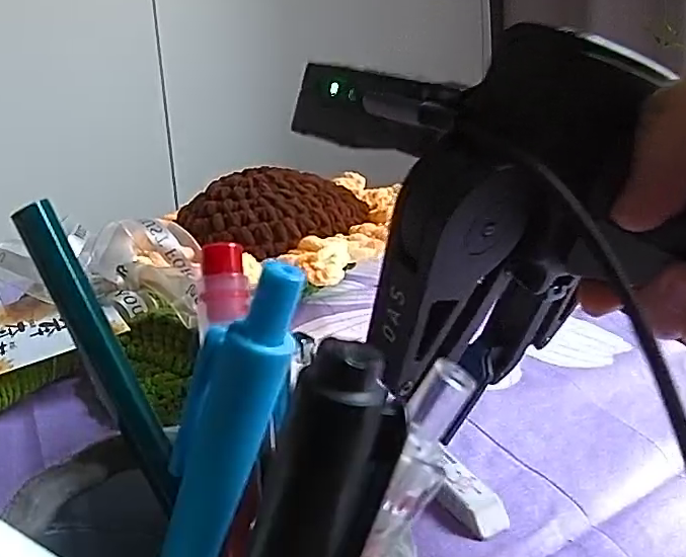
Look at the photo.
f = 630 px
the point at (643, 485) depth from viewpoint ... 252 mm
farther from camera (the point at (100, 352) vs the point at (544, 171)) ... The point at (544, 171)
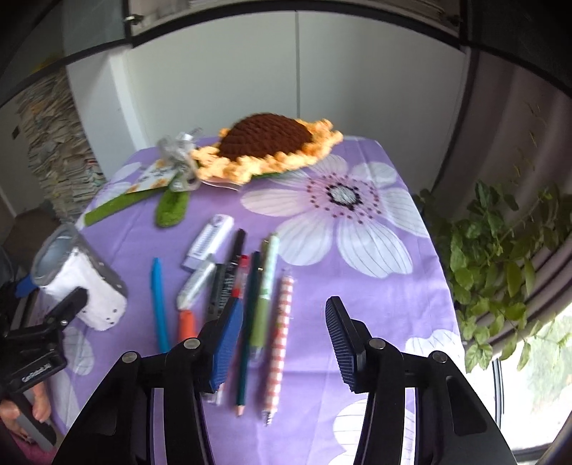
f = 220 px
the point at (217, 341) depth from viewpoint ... 79 mm
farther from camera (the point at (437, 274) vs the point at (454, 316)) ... The point at (437, 274)
